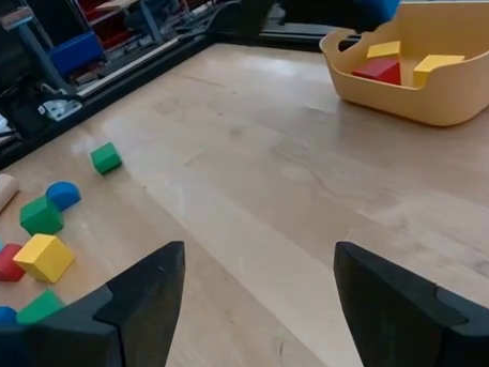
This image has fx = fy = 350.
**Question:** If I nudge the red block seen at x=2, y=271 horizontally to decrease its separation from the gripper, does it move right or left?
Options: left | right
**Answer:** right

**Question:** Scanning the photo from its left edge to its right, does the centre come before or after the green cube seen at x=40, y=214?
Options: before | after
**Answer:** after

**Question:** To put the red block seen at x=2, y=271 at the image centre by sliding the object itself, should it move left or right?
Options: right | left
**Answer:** right

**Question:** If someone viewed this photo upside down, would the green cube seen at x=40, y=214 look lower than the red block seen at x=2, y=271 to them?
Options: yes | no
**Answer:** yes

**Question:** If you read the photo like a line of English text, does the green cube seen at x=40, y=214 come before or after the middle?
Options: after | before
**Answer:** before

